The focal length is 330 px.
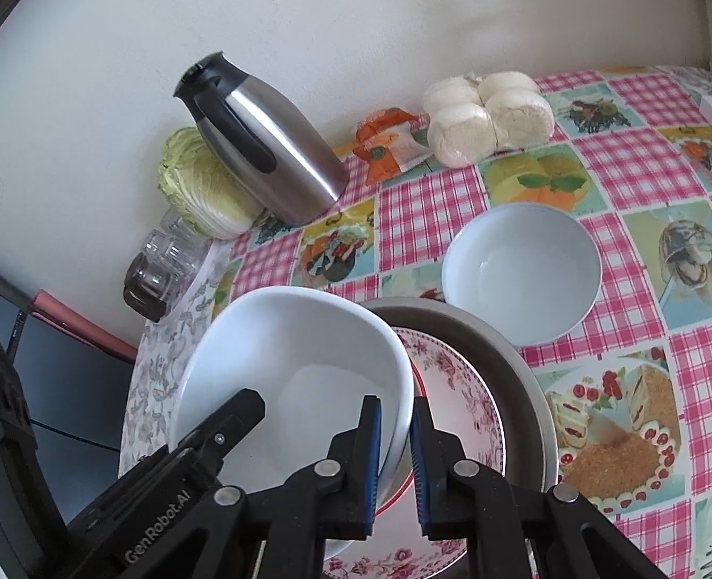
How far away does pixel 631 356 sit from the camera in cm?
17.0

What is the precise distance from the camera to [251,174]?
398 millimetres

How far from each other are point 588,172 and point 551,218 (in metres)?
0.125

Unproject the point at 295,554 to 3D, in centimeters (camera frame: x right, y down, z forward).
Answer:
(-1.3, 5.0, 4.6)

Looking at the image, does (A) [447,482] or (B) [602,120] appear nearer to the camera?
(A) [447,482]

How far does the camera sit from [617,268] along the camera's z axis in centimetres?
20.5

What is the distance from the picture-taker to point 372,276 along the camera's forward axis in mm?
343

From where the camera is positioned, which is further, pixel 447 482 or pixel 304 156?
pixel 304 156

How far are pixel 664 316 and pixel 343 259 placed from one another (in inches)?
13.02

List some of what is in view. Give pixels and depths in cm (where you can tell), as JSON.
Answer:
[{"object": "floral plate", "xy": [462, 386], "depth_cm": 19.4}, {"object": "checked tablecloth", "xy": [700, 370]}, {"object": "wide metal basin", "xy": [515, 364], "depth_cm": 16.9}]

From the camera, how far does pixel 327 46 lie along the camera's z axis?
40.9cm

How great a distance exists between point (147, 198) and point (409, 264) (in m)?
0.696

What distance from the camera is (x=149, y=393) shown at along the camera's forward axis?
516 millimetres

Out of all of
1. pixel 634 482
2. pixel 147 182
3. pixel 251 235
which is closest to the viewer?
pixel 634 482

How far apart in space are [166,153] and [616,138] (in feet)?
1.977

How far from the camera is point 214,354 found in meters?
0.149

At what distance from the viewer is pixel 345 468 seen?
0.256 ft

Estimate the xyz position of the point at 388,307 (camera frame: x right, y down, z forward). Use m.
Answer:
(0.023, 0.013, 0.234)
